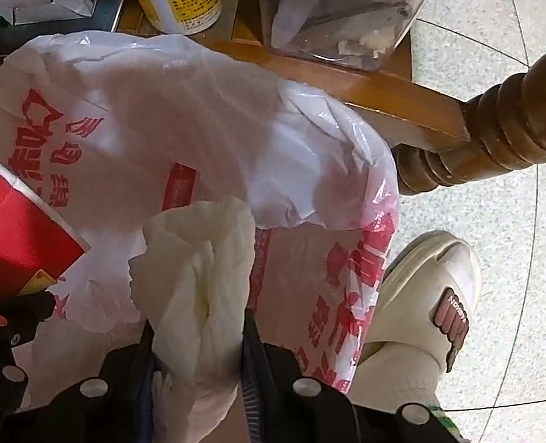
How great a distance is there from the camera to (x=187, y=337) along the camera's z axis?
92mm

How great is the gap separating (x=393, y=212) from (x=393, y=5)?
9.7 cm

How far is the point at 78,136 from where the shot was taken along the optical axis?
0.217 metres

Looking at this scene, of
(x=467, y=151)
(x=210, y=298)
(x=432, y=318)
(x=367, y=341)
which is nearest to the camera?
(x=210, y=298)

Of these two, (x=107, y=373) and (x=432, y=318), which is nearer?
(x=107, y=373)

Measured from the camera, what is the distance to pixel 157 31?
0.637 ft

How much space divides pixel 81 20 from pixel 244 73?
0.405 feet

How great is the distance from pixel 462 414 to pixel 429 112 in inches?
16.17

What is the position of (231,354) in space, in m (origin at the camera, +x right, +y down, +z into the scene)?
(-0.011, 0.037, 0.095)

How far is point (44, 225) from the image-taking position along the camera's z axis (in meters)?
0.122

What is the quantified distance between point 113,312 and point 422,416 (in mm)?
277

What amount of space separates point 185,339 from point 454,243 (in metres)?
0.345

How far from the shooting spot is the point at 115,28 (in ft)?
0.617

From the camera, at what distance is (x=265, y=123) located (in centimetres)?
17.2

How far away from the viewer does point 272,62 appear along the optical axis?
203 mm

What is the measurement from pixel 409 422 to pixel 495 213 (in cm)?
42.3

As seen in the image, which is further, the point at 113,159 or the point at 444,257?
the point at 444,257

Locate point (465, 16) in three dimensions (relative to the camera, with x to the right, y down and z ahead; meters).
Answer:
(0.293, -0.290, 0.404)

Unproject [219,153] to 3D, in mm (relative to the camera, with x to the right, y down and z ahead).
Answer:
(-32, -42, 217)

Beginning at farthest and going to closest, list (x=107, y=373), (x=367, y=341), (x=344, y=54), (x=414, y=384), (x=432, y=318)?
(x=367, y=341) > (x=432, y=318) > (x=414, y=384) > (x=344, y=54) > (x=107, y=373)

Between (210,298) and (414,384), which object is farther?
(414,384)

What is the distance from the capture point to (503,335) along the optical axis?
40.0 cm

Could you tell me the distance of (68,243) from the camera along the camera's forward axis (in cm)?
13.4
